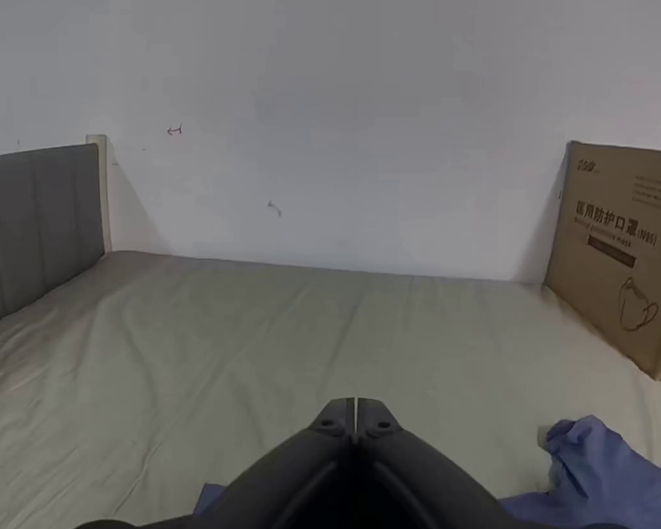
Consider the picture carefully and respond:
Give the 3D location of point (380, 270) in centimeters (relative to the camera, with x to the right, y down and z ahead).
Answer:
(15.8, 2.0, 114.7)

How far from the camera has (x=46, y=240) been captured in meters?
0.784

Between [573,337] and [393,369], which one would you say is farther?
[573,337]

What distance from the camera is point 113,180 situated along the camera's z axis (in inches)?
42.08

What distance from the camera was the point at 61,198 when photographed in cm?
83.3

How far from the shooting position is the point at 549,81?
92.1 centimetres

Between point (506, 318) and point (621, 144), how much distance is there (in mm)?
801

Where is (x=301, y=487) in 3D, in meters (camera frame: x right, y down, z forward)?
(-0.007, 0.047, 0.069)

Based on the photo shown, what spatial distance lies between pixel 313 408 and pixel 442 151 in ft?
2.695

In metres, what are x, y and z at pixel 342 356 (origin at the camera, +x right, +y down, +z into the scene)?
(0.021, 0.171, 0.667)

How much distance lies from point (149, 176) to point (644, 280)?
1.413m

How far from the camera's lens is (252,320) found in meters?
0.769

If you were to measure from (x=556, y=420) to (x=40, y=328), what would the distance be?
0.990 metres

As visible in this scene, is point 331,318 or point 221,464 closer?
point 221,464

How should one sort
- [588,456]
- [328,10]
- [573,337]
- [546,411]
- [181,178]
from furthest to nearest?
[181,178]
[328,10]
[573,337]
[546,411]
[588,456]

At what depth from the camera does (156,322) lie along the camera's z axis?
716mm

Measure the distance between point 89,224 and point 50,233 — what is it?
19.4 cm

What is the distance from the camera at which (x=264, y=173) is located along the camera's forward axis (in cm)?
105.6

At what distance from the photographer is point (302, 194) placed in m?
1.074

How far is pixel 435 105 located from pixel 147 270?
962 mm

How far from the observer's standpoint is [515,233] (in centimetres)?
109.2

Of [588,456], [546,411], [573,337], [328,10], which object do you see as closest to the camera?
[588,456]
